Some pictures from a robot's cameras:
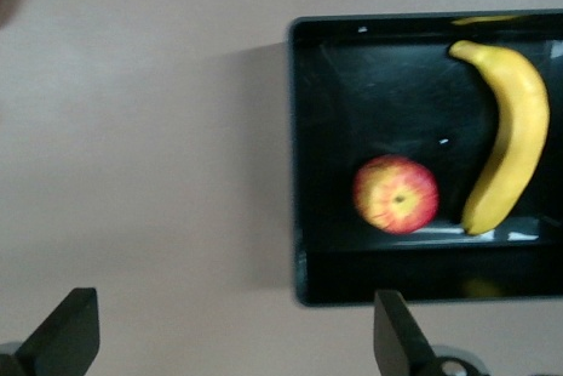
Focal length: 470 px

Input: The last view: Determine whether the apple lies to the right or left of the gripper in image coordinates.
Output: Right
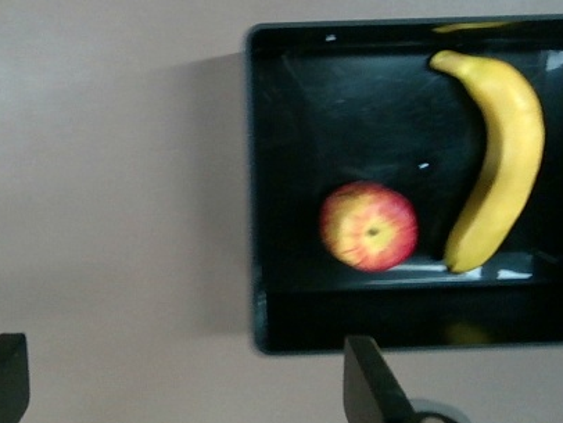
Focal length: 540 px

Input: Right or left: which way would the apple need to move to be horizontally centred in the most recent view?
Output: Left
